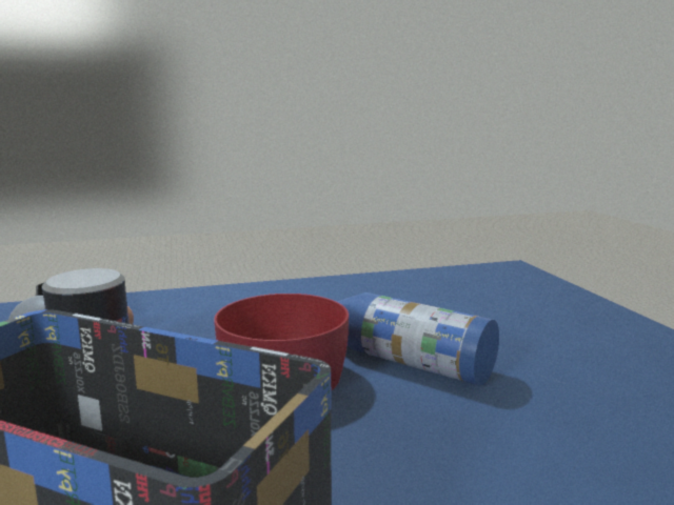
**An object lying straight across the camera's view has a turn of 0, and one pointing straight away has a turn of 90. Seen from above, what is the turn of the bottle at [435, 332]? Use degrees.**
35

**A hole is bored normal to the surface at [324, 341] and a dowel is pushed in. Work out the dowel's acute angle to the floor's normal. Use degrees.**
89

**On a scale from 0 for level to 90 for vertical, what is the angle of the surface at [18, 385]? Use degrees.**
90

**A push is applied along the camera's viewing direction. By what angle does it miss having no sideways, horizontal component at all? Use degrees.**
75

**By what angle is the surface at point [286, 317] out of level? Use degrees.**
85

